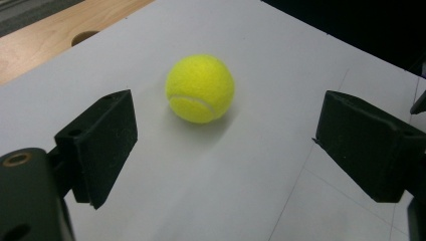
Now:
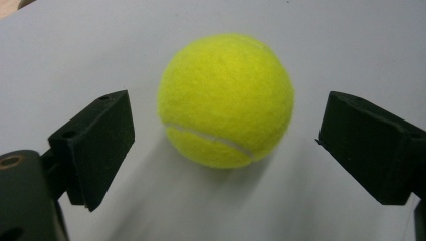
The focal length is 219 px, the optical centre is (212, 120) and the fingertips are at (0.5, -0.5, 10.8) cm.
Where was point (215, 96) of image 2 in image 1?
[193, 79]
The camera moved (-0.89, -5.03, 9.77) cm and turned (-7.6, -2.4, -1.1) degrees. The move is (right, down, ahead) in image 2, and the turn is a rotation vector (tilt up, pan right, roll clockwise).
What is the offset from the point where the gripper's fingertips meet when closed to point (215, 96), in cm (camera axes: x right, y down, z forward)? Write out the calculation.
In image 1: (193, 79)
Lens distortion: small
Without the rotation = (193, 79) rotated by (7.6, 2.4, 1.1) degrees = (203, 48)
Disparity in y = 48 - 96 = -48 px
Pixels from centre = 48 - 120 = -72 px
Depth = (focal length * move down - pixels from centre * move ahead) / disparity = (219 * (-5.03) - (-72) * 9.77) / (-48) = (-1101.57 - (-703.44)) / (-48) = -398.13 / (-48) = 8.3 cm
Right of the camera = (x - centre x) * depth / focal length = (215 - 212) * 8.3 / 219 = 0.1 cm
Down from the camera = (y - centre y) * depth / focal length = (96 - 120) * 8.3 / 219 = -0.9 cm
From the fingertips = (right, down, depth) - fingertips = (0.1, -0.9, 8.3) - (0.5, -0.5, 10.8) = (-0.4, -0.4, -2.5) cm
If I closed now, would that point be between the fingertips? maybe
